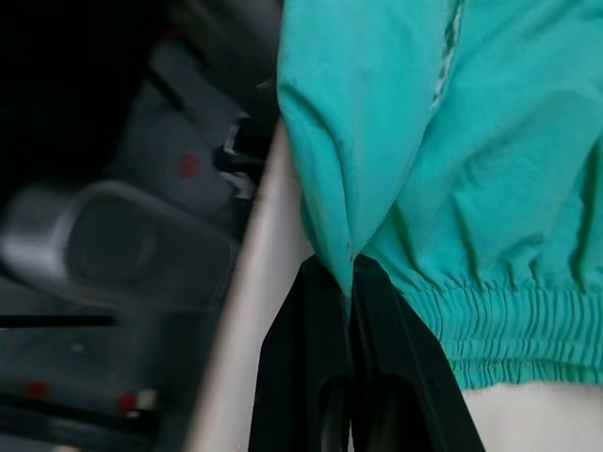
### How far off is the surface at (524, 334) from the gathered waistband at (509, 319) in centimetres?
0.7 cm

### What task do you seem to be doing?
Handling or folding a garment

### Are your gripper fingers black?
Yes, they are black.

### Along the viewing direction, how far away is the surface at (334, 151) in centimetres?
7.1 cm

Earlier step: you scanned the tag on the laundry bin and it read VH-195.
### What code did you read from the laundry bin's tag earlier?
The tag on the laundry bin read VH-195.

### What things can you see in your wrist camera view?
A teal garment with an elastic band, black gripper fingers, a pale surface, and blurry dark and grey equipment in the background.

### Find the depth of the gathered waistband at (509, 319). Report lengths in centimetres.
10.6 cm

